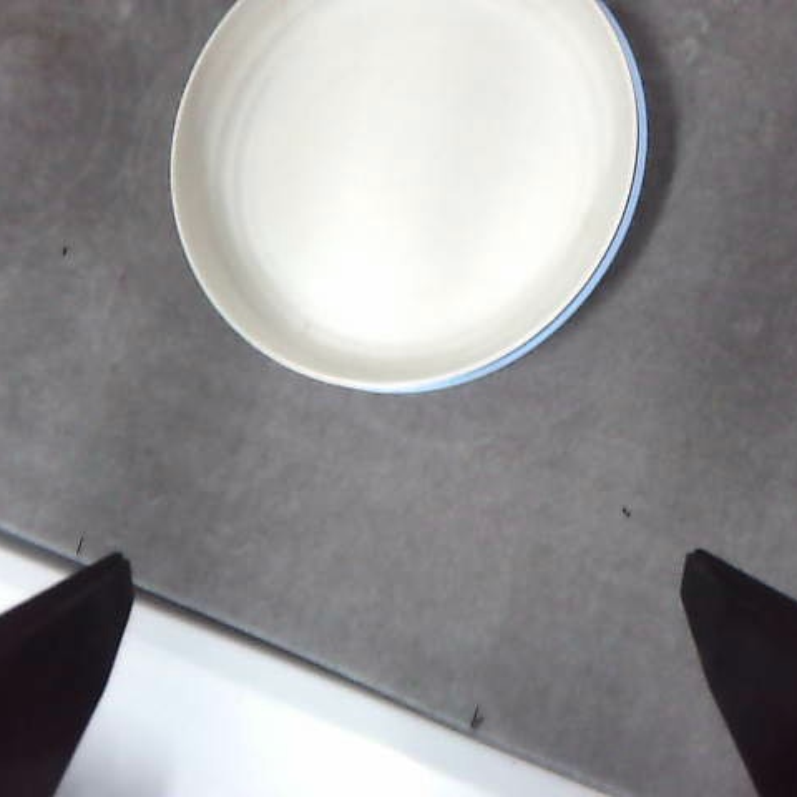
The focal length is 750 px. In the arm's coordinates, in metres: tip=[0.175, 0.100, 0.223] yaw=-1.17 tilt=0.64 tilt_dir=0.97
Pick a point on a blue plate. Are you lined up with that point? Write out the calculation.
Blue plate: pixel (628, 181)
Going straight down, the gripper lands at: (590, 541)
Error right in the image ≈ 0.023 m
Error up in the image ≈ 0.144 m
Image right, in the arm's axes = (cos(yaw), sin(yaw)) = (cos(-1.17), sin(-1.17)) = (0.390, -0.921)
Image up, in the arm's axes = (-sin(yaw), cos(yaw)) = (0.921, 0.390)
Move = error right × image right + error up × image up = 0.023 × (0.390, -0.921) + 0.144 × (0.921, 0.390) = (0.142, 0.035) m
Goal = tip + move = (0.175, 0.100) + (0.142, 0.035) = (0.317, 0.135) m
Length of the move = √(0.142² + 0.035²) = 0.146 m
Lined up (within 0.02 m)? 0.146 ≥ 0.02, so no
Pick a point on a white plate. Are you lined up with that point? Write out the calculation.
White plate: pixel (402, 181)
Going straight down, the gripper lands at: (590, 541)
Error right in the image ≈ -0.077 m
Error up in the image ≈ 0.162 m
Image right, in the arm's axes = (cos(yaw), sin(yaw)) = (cos(-1.17), sin(-1.17)) = (0.390, -0.921)
Image up, in the arm's axes = (-sin(yaw), cos(yaw)) = (0.921, 0.390)
Move = error right × image right + error up × image up = -0.077 × (0.390, -0.921) + 0.162 × (0.921, 0.390) = (0.119, 0.134) m
Goal = tip + move = (0.175, 0.100) + (0.119, 0.134) = (0.294, 0.234) m
Length of the move = √(0.119² + 0.134²) = 0.179 m
Lined up (within 0.02 m)? 0.179 ≥ 0.02, so no
